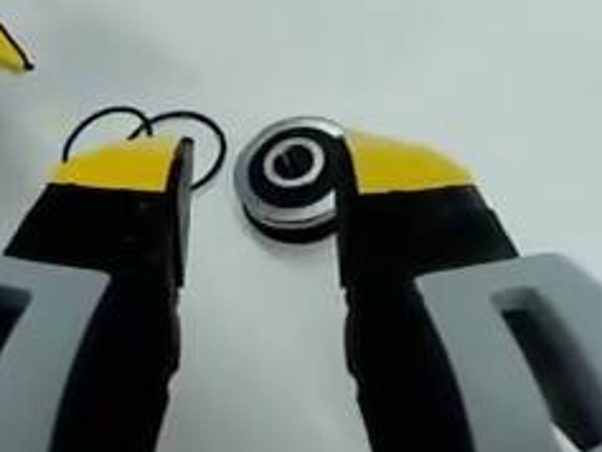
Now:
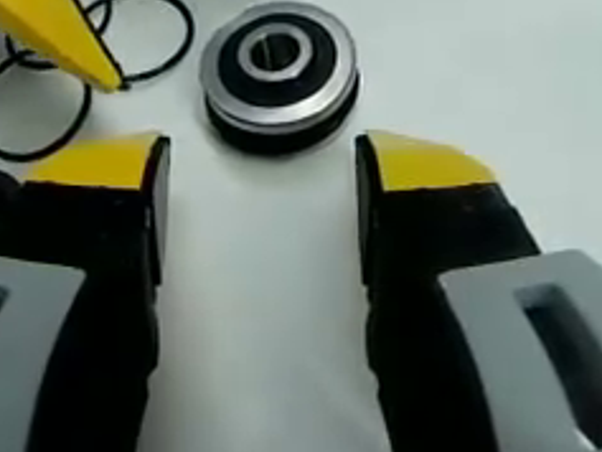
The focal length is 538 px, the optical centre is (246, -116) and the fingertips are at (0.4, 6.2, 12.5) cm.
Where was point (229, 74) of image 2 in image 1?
[259, 183]
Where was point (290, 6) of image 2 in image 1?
[304, 120]
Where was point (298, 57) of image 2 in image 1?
[313, 164]
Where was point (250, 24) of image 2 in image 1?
[272, 139]
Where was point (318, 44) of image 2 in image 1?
[329, 151]
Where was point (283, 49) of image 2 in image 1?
[300, 159]
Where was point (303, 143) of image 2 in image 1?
[323, 233]
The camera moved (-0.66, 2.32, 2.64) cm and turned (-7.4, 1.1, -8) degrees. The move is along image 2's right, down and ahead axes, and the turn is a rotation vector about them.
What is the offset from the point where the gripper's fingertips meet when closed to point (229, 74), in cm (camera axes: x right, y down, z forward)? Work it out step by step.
Same point in image 1: (259, 183)
Lens distortion: too large to triangulate
Depth ≈ 13.2 cm
Right of the camera ≈ -0.4 cm
Down from the camera ≈ 4.9 cm
From the fingertips = (right, down, depth) − fingertips = (-0.4, 4.9, 13.2) − (0.4, 6.2, 12.5) = (-0.8, -1.3, 0.7) cm
Would closing now pinch that exact spot? maybe
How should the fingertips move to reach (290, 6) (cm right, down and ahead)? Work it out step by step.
Same point in image 1: (304, 120)
Lens distortion: too large to triangulate
Depth ≈ 14.7 cm
Right of the camera = (x − centre x) × depth / focal length = (290 − 246) × 14.7 / 538 = 1.2 cm
Down from the camera = (y − centre y) × depth / focal length = (6 − (-116)) × 14.7 / 538 = 3.3 cm
From the fingertips = (right, down, depth) − fingertips = (1.2, 3.3, 14.7) − (0.4, 6.2, 12.5) = (0.8, -2.9, 2.2) cm
Would closing now pinch that exact spot? no
